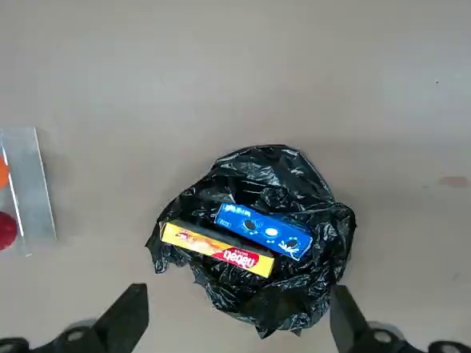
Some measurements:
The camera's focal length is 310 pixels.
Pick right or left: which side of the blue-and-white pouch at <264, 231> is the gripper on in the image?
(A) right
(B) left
(B) left

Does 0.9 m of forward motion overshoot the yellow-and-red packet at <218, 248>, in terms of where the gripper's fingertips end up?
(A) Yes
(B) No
(A) Yes

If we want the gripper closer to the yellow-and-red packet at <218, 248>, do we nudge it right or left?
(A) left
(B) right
(A) left

